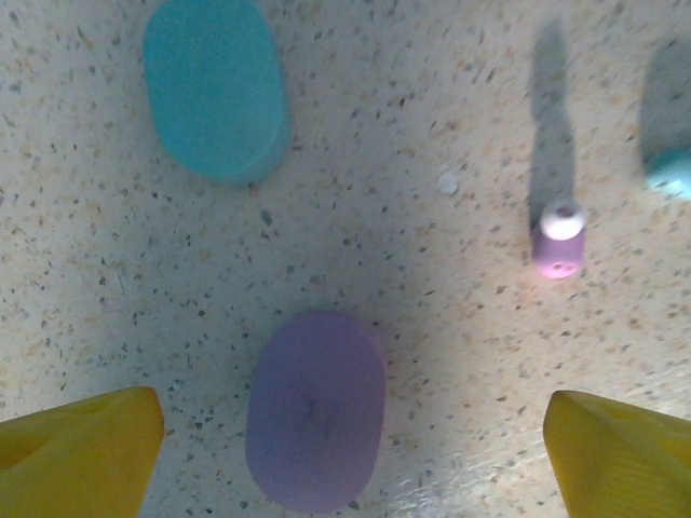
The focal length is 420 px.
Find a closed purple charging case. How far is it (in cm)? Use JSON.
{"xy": [315, 410], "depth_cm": 12.1}
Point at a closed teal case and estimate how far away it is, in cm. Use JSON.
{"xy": [216, 93], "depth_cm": 12.4}
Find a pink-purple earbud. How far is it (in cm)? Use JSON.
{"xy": [559, 241], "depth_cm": 12.8}
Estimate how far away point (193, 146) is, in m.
0.125
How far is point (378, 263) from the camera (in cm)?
14.6
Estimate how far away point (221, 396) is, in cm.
14.9
